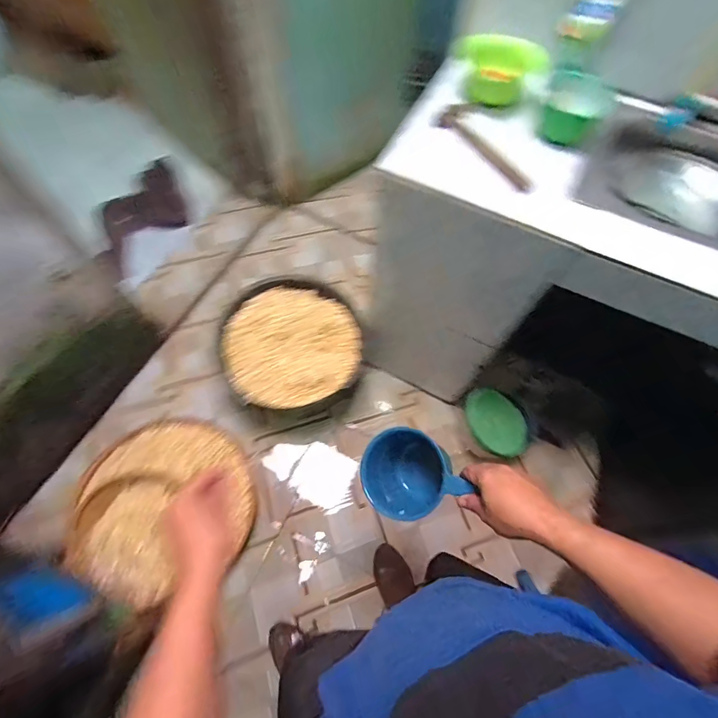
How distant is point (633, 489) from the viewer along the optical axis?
1.299 meters

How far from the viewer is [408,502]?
27.09 inches

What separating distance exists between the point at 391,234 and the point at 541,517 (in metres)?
0.848

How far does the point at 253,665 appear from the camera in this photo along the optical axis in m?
1.069

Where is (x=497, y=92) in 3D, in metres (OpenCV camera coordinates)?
(0.283, -0.546, 0.783)

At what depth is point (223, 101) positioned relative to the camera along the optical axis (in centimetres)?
148.9

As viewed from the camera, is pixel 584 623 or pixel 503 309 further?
pixel 503 309

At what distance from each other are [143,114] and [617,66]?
5.826 ft

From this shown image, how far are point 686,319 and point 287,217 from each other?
1507mm

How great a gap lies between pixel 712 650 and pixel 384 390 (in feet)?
3.887

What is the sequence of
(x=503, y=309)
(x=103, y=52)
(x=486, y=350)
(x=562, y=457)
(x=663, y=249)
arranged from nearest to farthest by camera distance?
(x=663, y=249) → (x=503, y=309) → (x=486, y=350) → (x=562, y=457) → (x=103, y=52)

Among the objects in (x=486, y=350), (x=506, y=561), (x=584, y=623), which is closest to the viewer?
(x=584, y=623)

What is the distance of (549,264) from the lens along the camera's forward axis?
2.482 feet

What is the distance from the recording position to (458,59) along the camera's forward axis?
2.686 feet

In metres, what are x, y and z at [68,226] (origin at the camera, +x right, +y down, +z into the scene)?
(-1.288, -0.588, 1.696)

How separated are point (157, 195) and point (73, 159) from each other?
1.233 feet

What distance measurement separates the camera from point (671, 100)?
32.96 inches

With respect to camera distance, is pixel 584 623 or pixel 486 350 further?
pixel 486 350

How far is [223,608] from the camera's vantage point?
1096 mm

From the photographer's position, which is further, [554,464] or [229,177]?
[229,177]

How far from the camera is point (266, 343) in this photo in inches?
49.21

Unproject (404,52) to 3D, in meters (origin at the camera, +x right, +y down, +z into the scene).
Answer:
(0.179, -1.206, 1.503)

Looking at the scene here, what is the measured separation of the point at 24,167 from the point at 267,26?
1.144 metres
